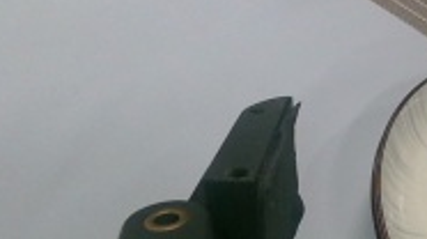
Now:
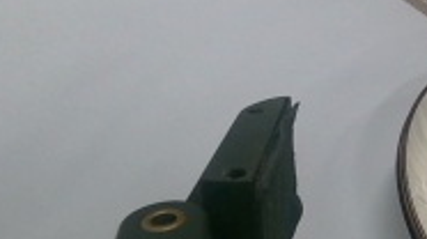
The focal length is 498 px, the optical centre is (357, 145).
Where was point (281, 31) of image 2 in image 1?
[245, 46]
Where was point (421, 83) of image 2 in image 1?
[396, 94]
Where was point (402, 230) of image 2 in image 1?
out of view
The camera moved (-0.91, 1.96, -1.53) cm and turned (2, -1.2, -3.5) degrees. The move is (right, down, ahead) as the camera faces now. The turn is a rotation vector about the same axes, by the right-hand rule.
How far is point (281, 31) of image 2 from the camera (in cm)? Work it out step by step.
Same point in image 1: (245, 46)
Lens distortion: small
Corrected for the turn = (245, 46) rotated by (-2, 1.2, 3.5) degrees = (262, 58)
Shift in y = 58 - 31 = 27 px
Pixels from centre = 58 - 145 = -87 px
Depth = (focal length * move down - pixels from centre * move ahead) / shift = (498 * 1.96 - (-87) * (-1.53)) / 27 = (976.08 - 133.11) / 27 = 842.97 / 27 = 31.2 cm
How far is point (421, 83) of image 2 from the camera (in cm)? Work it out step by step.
Same point in image 1: (396, 94)
Lens distortion: small
Corrected for the turn = (396, 94) rotated by (-2, 1.2, 3.5) degrees = (409, 114)
Shift in y = 114 - 83 = 31 px
Pixels from centre = 114 - 145 = -31 px
Depth = (focal length * move down - pixels from centre * move ahead) / shift = (498 * 1.96 - (-31) * (-1.53)) / 31 = (976.08 - 47.43) / 31 = 928.65 / 31 = 30.0 cm
